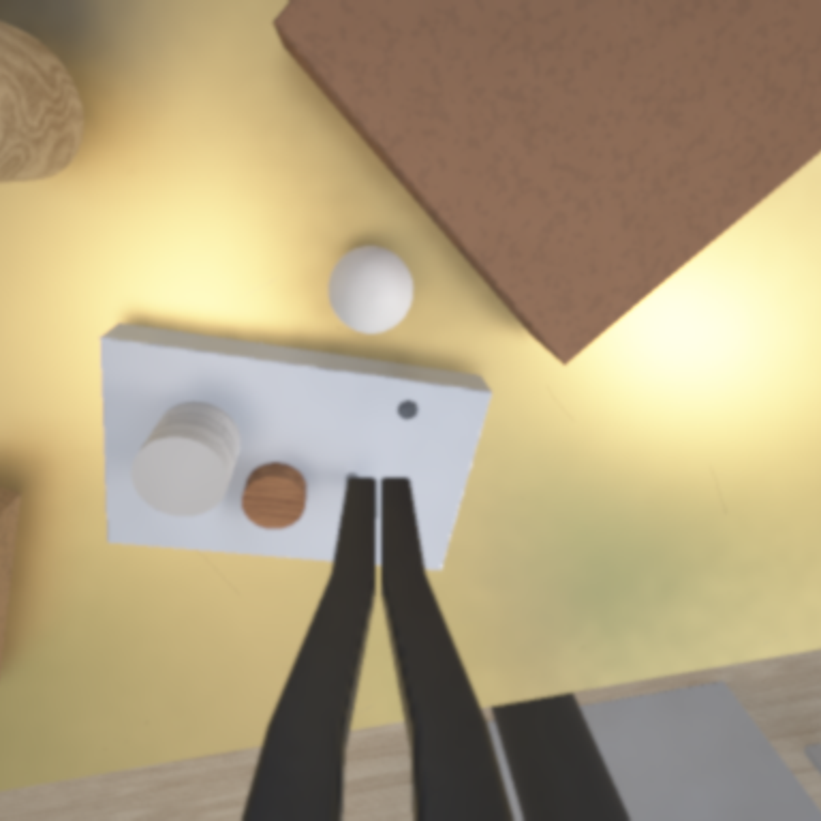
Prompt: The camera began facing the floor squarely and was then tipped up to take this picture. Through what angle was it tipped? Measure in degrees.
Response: 26°.

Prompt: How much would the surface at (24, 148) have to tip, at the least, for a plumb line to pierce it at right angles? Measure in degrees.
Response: 90°.

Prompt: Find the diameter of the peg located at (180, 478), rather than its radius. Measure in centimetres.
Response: 3 cm.

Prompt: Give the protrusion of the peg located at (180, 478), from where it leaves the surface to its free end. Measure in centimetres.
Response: 3 cm.

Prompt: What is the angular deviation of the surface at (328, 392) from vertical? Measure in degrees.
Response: 90°.

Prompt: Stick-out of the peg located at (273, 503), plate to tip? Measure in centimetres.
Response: 1 cm.

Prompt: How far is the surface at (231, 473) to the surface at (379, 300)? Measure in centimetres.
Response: 8 cm.

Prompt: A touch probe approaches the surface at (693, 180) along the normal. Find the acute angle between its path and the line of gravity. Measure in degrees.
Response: 0°.

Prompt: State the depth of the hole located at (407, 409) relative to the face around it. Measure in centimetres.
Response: 1 cm.

